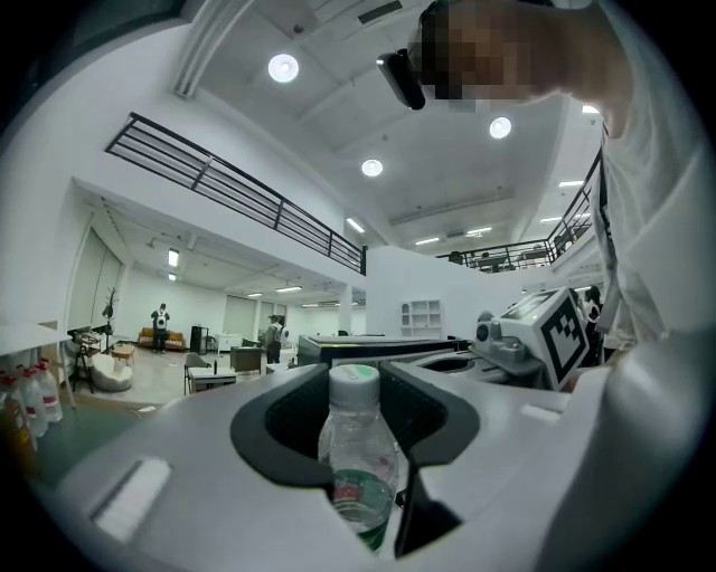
Given point x=225, y=373 and point x=320, y=322, return the one closer to the camera.
point x=225, y=373
Which would the camera see as farther away: point x=245, y=186 or point x=422, y=190?
point x=422, y=190
Along the viewing direction, how far away is point x=282, y=247?
9.5ft
Guess how far point x=302, y=167 is from the lens.
12.1ft
